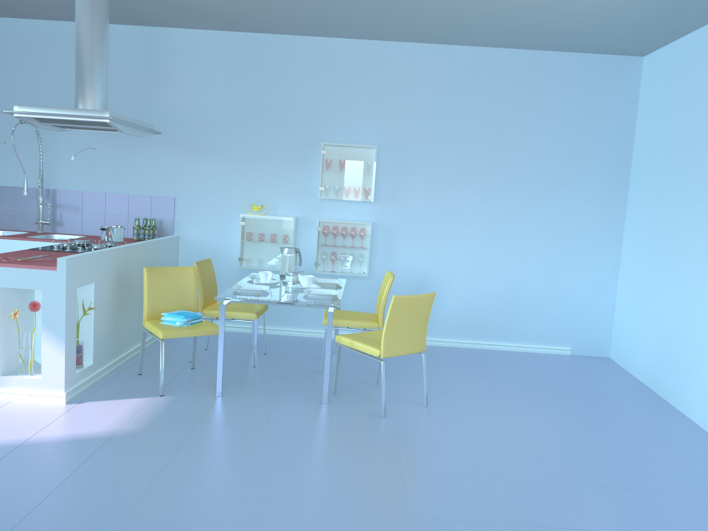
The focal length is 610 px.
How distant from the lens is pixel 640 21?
408cm

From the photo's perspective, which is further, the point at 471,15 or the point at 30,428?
the point at 471,15

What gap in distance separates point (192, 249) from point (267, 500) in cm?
316

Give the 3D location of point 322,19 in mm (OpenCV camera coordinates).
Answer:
(-231, -1806, 4493)

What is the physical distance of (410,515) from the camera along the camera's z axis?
2.41m

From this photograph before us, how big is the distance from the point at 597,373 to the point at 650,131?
191 cm

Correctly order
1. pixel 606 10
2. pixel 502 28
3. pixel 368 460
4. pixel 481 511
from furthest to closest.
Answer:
pixel 502 28, pixel 606 10, pixel 368 460, pixel 481 511

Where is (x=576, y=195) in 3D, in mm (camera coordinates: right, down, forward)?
(1851, -584, 5105)

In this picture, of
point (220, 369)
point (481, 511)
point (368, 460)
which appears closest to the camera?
point (481, 511)

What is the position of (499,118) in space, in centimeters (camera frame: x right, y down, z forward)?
(120, -121, 505)

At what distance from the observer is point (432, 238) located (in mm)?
5172

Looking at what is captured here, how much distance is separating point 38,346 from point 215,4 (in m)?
2.57

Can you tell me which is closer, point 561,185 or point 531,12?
point 531,12

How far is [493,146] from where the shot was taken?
16.6 ft

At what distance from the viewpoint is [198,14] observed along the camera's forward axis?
180 inches

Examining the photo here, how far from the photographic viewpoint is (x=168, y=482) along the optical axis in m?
2.55

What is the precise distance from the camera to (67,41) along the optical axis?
5.06m

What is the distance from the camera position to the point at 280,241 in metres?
5.05

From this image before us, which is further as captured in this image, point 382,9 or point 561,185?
point 561,185

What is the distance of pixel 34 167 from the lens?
518 cm

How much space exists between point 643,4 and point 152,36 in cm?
367

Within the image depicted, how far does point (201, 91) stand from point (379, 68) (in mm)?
1481

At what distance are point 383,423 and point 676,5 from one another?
3047 mm
